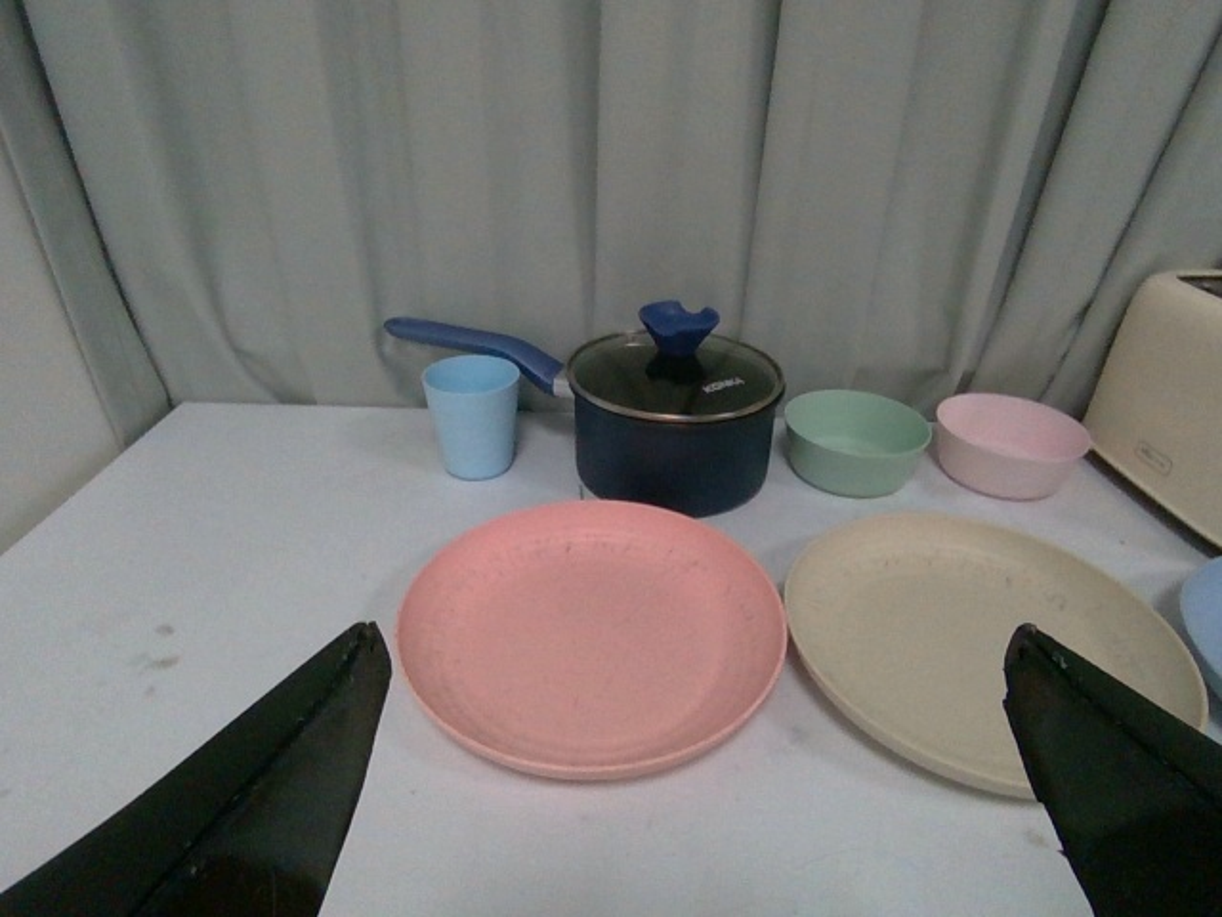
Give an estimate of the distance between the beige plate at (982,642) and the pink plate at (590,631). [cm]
23.9 centimeters.
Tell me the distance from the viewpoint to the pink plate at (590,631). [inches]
18.4 inches.
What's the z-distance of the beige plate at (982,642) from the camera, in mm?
462 millimeters.
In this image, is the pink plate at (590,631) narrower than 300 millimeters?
Yes.
